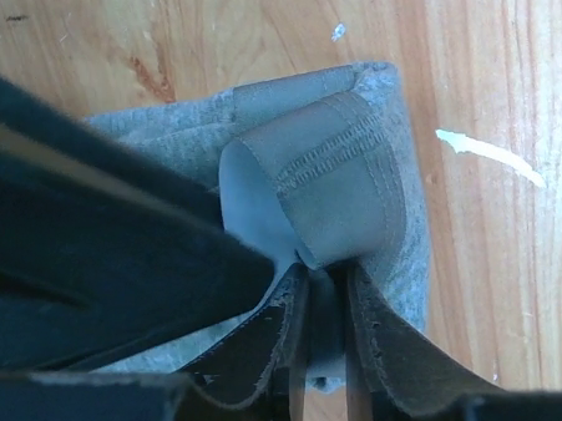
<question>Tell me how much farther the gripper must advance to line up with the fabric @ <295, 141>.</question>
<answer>0.5in</answer>
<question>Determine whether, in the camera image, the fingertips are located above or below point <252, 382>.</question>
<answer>above</answer>
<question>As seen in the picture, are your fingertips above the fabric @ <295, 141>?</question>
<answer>no</answer>
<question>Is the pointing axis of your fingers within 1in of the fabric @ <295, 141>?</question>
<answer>no</answer>
